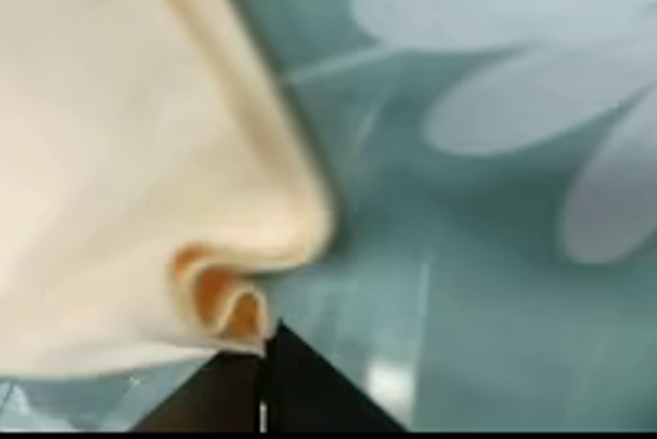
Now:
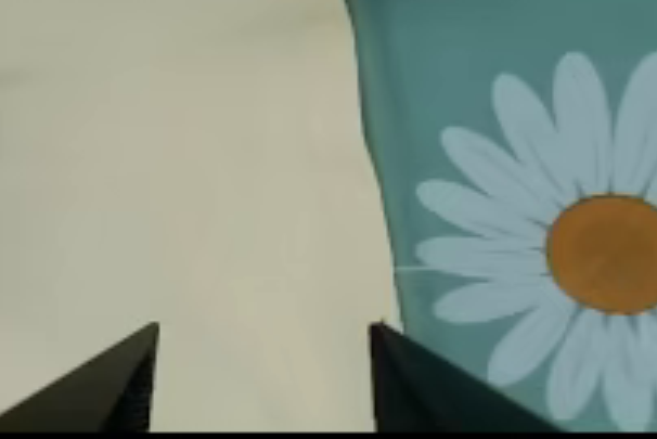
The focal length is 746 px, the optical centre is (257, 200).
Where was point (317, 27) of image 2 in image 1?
out of view
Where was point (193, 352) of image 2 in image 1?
[132, 255]
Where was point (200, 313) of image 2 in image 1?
[115, 201]
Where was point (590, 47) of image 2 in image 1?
out of view
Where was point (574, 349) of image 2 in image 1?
out of view
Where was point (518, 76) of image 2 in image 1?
out of view
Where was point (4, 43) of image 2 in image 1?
out of view
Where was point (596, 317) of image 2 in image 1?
out of view
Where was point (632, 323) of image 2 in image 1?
out of view
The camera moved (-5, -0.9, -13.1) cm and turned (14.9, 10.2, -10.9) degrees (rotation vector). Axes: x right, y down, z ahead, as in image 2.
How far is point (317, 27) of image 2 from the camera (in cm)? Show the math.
Match in image 1: out of view, so can't triangulate
Depth by eye: about 23.9 cm
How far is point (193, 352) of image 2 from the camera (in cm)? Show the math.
Match in image 1: (132, 255)
Lens distortion: small
Without the rotation = (132, 255) rotated by (-14.9, -10.2, 10.9) degrees = (-50, 424)
Parallax in x = -50 - 193 = -243 px
Pixels from centre = -50 - 257 = -307 px
Depth = (focal length * move right - pixels from centre * move ahead) / parallax = (746 * (-5) - (-307) * (-13.1)) / (-243) = (-3730 - 4021.7) / (-243) = -7751.7 / (-243) = 31.9 cm
